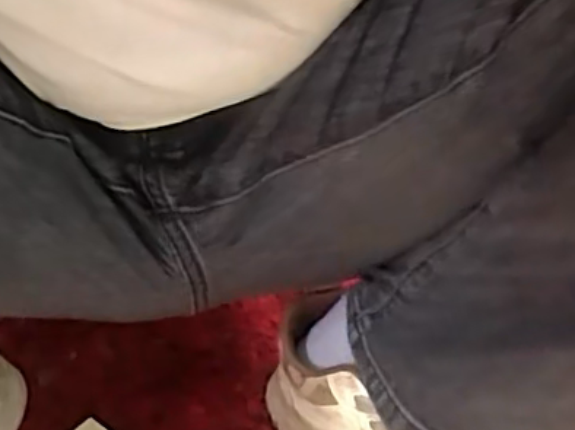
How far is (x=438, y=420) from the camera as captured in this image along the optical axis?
400 mm

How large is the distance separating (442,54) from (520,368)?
0.15 meters

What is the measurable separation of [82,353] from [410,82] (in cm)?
38.1

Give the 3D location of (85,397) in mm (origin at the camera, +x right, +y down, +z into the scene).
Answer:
(-146, 132, 575)

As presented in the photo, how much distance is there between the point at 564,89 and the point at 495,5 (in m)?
0.04

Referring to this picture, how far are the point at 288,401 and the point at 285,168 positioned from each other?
233 mm

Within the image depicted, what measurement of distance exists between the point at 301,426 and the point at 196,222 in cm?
20.0

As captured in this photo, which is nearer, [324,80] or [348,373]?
[324,80]

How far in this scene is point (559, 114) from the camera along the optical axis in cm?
30.0

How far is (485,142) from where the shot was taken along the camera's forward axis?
31.4 cm

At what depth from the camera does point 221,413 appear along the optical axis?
0.55 m

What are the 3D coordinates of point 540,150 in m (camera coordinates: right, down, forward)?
(0.095, -0.024, 0.314)

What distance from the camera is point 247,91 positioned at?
33.1 cm

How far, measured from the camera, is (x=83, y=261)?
0.38 metres

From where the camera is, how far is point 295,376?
0.50 meters

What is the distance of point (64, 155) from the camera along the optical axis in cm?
34.3

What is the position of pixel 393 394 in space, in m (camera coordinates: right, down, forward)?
(0.054, 0.092, 0.419)

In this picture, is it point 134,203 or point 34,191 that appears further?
point 134,203

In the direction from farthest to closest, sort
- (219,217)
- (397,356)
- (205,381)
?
(205,381)
(397,356)
(219,217)

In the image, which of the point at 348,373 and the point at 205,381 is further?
the point at 205,381

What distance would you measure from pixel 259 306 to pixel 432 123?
1.182ft

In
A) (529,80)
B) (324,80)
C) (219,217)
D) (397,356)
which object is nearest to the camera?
(529,80)

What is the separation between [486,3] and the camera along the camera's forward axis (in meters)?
0.28
